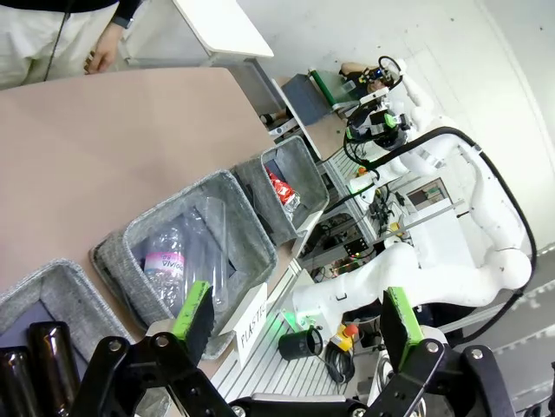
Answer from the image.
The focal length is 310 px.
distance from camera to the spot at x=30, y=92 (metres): 0.391
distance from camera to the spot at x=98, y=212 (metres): 0.443
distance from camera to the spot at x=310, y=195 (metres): 0.970
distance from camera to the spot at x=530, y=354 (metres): 1.919
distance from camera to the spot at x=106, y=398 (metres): 0.071
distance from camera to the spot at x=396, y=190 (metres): 2.598
